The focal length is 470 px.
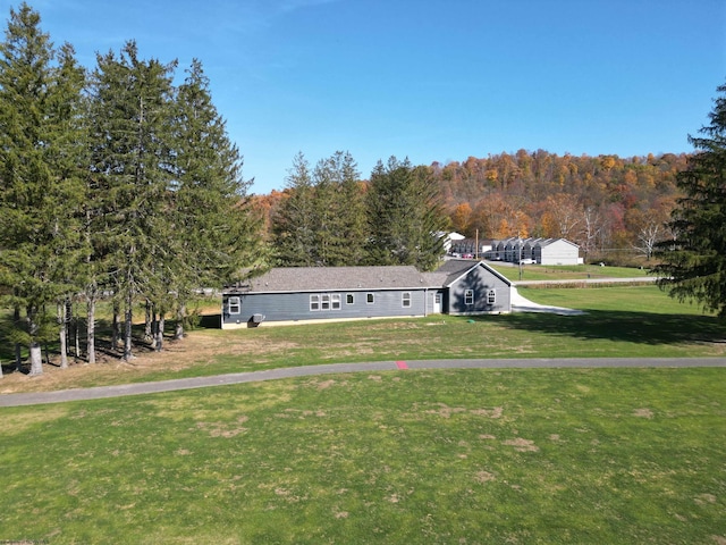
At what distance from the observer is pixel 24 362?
26812mm

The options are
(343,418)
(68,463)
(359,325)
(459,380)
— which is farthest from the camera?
(359,325)

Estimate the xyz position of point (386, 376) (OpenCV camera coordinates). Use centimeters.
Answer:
(110, 489, 2222)

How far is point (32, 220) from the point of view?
2030 cm

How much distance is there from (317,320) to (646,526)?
106 feet

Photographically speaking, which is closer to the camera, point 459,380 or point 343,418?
point 343,418

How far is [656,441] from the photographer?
15062 millimetres

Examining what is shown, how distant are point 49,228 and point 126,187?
4215 mm

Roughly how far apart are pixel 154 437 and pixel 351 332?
21.1 m

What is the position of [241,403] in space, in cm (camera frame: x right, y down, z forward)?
(-478, 513, 1848)

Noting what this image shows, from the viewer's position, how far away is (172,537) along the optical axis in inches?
396

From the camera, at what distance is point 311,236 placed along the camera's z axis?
54750 mm

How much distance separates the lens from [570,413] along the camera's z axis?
17359mm

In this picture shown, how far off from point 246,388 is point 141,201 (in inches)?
475

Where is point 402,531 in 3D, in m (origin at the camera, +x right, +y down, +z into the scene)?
(0.85, 5.64, 10.27)

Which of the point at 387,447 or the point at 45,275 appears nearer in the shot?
the point at 387,447

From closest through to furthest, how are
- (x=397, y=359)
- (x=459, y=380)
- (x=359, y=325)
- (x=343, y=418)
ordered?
(x=343, y=418) → (x=459, y=380) → (x=397, y=359) → (x=359, y=325)

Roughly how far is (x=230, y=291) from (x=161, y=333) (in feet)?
31.7

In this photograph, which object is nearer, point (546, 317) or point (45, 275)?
point (45, 275)

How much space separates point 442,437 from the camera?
15.3m

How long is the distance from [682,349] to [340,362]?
787 inches

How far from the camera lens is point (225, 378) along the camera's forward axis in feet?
72.4

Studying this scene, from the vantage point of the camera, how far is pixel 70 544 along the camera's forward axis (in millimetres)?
9789
